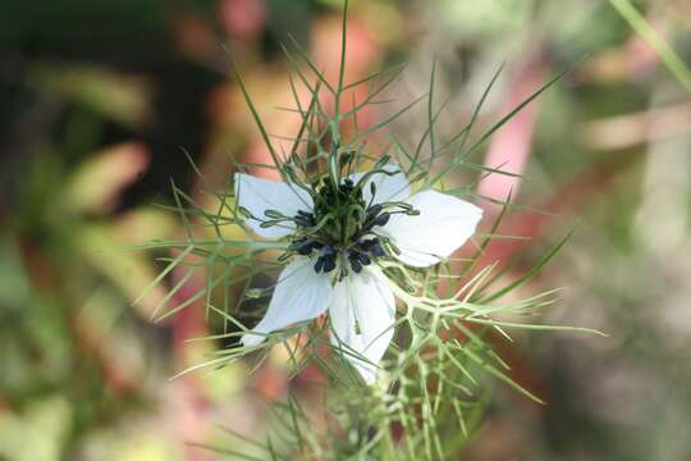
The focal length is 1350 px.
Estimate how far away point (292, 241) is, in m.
0.206
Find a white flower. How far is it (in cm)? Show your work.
Position in the image: (366, 282)
Opposite edges: (243, 336), (481, 210)
Apparent size = √((481 - 243)² + (336 - 210)²) = 269 px
Actual size ≈ 4.1 cm
Depth = focal length × actual size / apparent size = 1350 × 4.1 / 269 = 20.6 cm
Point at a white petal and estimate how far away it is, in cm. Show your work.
Position in the image: (367, 316)
Opposite edges: (362, 270), (367, 383)
Apparent size = √((367 - 362)² + (383 - 270)²) = 113 px
Actual size ≈ 1.7 cm
Depth = focal length × actual size / apparent size = 1350 × 1.7 / 113 = 20.3 cm
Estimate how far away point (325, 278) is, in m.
0.202
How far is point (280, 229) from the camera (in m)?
0.206
